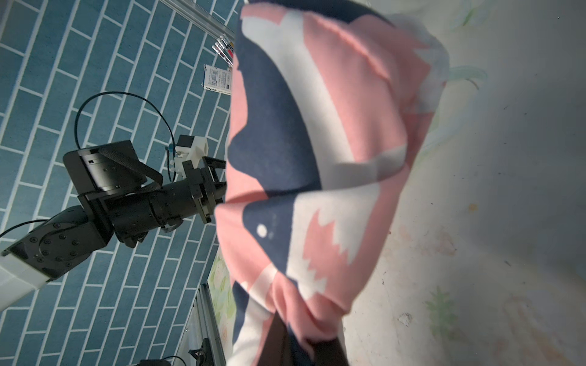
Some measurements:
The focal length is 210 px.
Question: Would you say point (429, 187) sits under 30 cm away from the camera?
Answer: yes

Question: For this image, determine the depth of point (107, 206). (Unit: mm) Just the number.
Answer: 274

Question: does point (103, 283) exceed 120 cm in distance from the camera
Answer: no

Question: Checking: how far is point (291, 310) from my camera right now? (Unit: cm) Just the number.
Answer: 6.5

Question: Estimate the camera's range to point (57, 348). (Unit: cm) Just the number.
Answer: 54.0

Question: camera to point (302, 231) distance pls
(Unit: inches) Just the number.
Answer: 2.4

